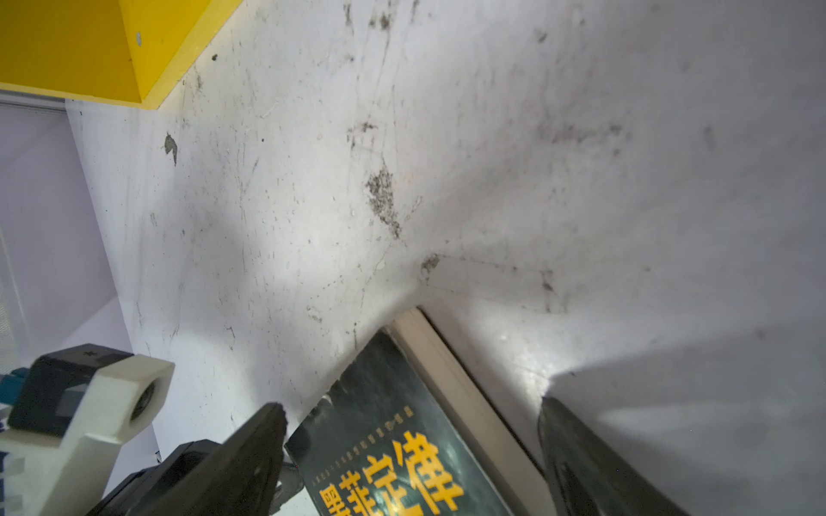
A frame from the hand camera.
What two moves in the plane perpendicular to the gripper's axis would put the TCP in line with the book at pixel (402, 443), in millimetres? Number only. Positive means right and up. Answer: [-1, -27]
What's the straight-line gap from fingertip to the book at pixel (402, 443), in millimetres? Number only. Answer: 28
